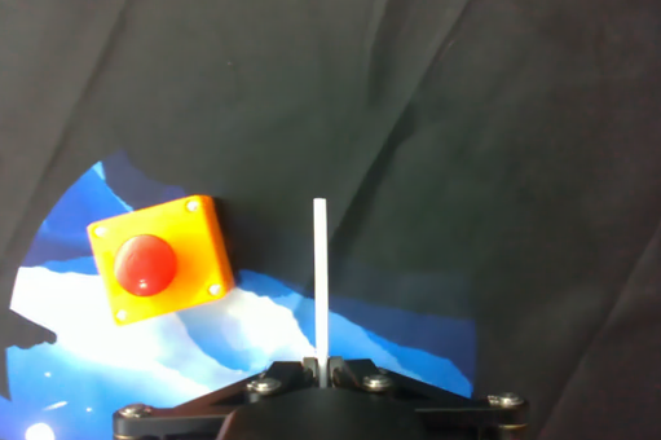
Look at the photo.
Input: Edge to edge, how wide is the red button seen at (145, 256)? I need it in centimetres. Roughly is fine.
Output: 4
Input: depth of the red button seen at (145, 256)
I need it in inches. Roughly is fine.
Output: 14
